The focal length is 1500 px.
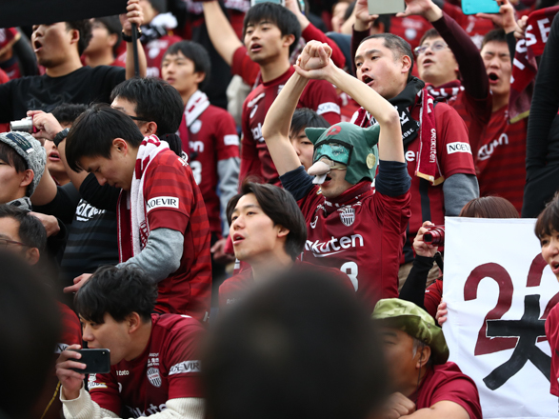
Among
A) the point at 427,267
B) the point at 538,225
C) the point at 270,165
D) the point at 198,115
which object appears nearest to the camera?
the point at 538,225

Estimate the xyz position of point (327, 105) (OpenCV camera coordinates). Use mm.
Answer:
(358, -785, 11268)

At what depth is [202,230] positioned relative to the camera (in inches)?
318

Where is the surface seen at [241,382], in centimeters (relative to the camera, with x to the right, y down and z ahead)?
(-6, 29, 253)

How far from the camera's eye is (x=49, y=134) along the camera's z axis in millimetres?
9399

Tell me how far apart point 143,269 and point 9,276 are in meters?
4.34

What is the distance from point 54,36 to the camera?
11.4 meters

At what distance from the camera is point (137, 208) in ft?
25.7

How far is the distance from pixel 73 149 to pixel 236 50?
6311mm

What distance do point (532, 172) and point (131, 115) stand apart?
2.48m

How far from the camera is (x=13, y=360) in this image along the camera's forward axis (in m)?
2.78

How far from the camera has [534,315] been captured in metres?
7.42

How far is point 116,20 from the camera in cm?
1491

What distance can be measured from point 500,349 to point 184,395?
1776 millimetres

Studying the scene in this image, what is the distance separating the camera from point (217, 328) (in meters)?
2.63

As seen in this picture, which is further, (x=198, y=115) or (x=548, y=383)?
(x=198, y=115)

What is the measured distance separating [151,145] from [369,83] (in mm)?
1761

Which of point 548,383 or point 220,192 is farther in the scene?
point 220,192

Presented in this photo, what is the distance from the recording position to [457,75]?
11883 mm

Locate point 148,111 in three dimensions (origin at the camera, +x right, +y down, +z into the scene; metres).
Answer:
(-0.78, -0.58, 8.93)

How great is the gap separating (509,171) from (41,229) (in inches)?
168

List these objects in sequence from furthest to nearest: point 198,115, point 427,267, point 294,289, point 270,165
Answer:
point 198,115 → point 270,165 → point 427,267 → point 294,289

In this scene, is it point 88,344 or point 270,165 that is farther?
point 270,165
